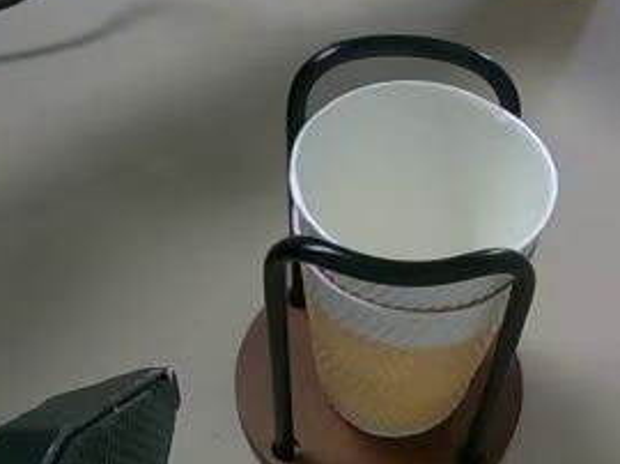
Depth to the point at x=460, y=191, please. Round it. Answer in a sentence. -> The camera is 26cm from the point at x=460, y=191.
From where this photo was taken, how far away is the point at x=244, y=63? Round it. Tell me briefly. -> Looks like 44cm.
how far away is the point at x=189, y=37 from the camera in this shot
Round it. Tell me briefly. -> Maybe 45cm.
